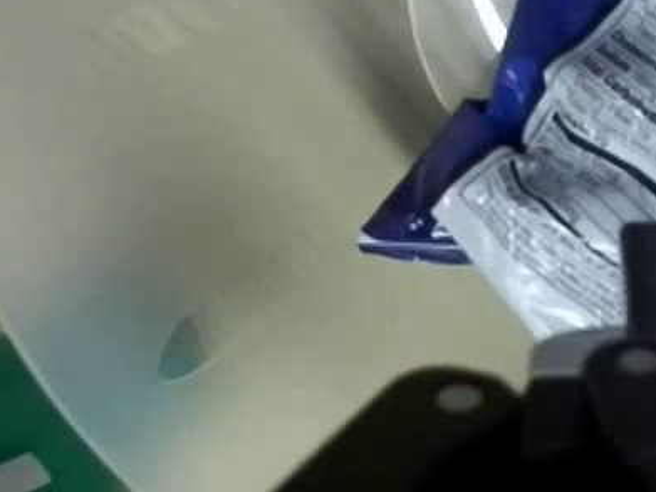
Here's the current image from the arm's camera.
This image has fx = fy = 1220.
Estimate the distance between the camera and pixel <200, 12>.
That's 25.1 cm.
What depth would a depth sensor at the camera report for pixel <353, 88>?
Close to 27.0 cm.
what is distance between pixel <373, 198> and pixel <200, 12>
It's about 5.7 cm.
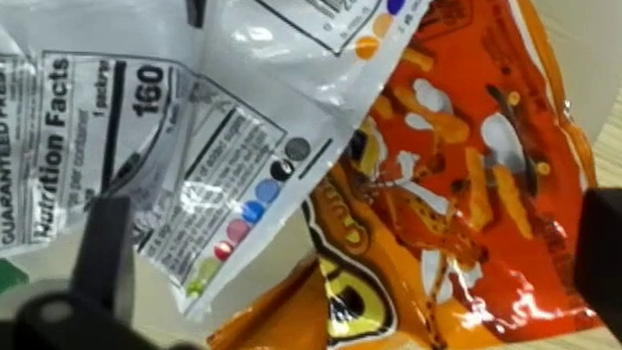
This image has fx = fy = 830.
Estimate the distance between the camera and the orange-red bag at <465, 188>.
That's 22.7 cm.
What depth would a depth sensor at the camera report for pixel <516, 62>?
Close to 23.0 cm.
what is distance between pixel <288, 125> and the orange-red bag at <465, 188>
It's about 5.4 cm.
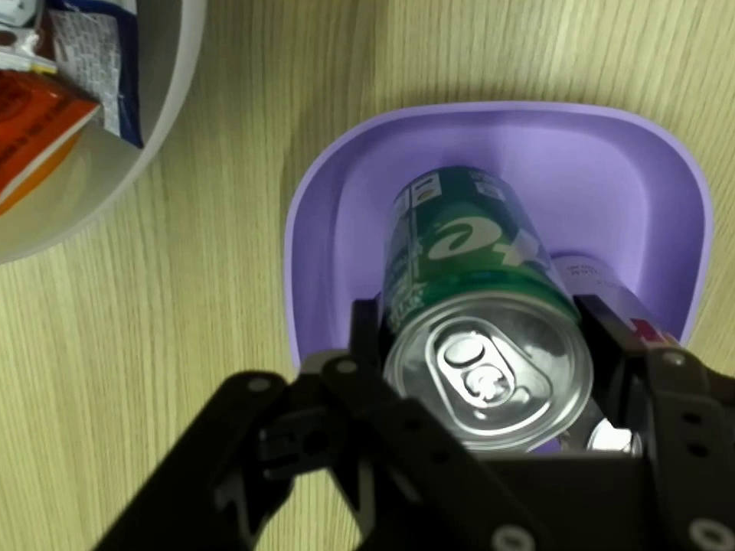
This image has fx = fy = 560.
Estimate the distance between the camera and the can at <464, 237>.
That's 15.9 cm.
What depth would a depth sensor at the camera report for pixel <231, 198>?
Close to 26.7 cm.
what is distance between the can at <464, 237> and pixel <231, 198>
It's about 14.4 cm.
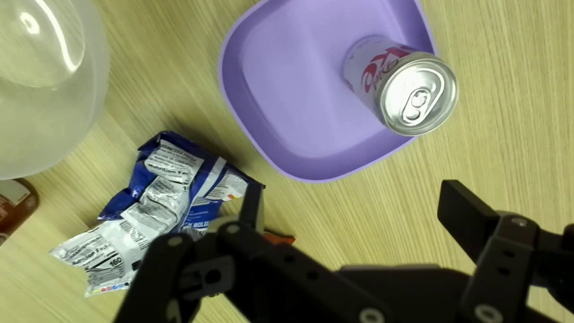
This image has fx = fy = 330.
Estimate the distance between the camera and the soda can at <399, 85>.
That's 21.6 cm.
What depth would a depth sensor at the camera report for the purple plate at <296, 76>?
Close to 31.6 cm.
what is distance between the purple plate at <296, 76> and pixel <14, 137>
It's about 25.9 cm.
